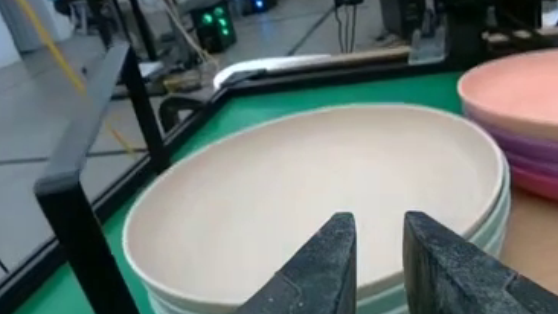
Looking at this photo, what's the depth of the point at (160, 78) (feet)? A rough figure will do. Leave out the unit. 14
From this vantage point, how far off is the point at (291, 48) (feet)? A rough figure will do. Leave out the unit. 14
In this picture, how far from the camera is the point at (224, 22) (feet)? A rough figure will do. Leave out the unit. 17
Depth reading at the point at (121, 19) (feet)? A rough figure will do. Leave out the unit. 14
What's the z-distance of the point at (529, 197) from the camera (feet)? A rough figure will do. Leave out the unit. 1
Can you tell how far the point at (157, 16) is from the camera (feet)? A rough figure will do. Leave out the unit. 16
